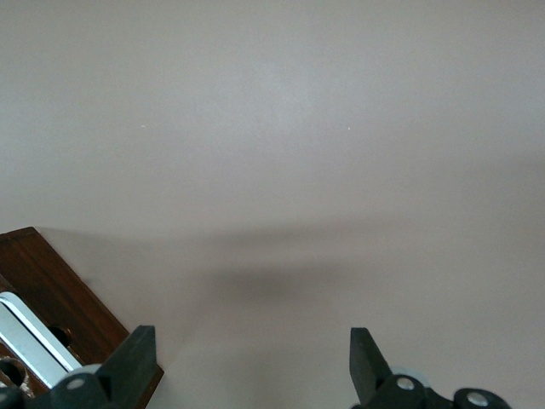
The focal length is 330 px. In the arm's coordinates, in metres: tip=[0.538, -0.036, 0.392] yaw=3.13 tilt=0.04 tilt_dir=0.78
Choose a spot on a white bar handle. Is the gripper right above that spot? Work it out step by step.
White bar handle: pixel (30, 336)
Going straight down, the gripper lands at: (272, 195)
Error right in the image ≈ -0.311 m
Error up in the image ≈ -0.157 m
Image right, in the arm's axes = (cos(yaw), sin(yaw)) = (cos(3.13), sin(3.13)) = (-1.000, 0.012)
Image up, in the arm's axes = (-sin(yaw), cos(yaw)) = (-0.012, -1.000)
Move = error right * image right + error up * image up = -0.311 * (-1.000, 0.012) + (-0.157) * (-0.012, -1.000) = (0.313, 0.153) m
Target = tip + move = (0.538, -0.036) + (0.313, 0.153) = (0.851, 0.117) m
Distance to move = sqrt(0.313^2 + 0.153^2) = 0.348 m
Lined up (within 0.02 m)? 0.348 >= 0.02, so no
